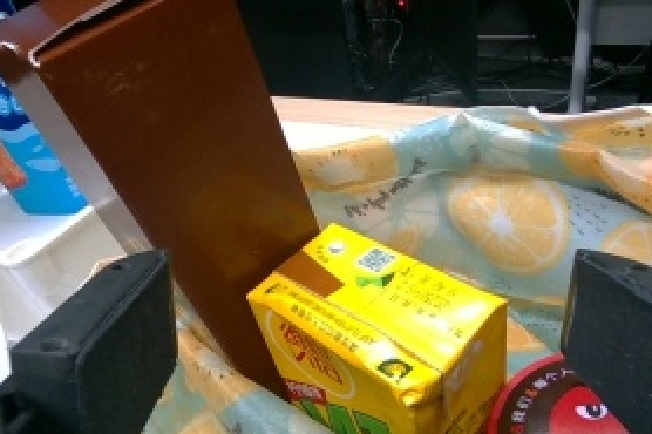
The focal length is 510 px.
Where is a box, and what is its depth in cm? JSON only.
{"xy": [383, 331], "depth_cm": 12.8}
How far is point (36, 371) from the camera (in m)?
0.06
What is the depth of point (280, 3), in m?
1.58
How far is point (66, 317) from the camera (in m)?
0.07
